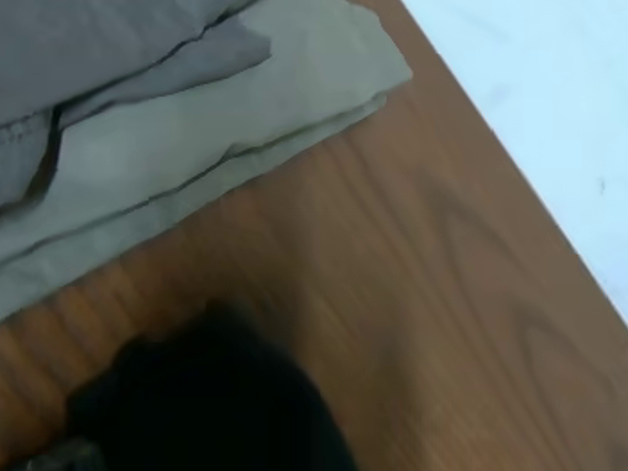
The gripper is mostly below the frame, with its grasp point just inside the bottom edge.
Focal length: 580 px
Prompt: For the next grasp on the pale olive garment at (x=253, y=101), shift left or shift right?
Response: Left

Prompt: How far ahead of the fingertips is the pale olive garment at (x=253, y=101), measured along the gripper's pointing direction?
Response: About 184 mm

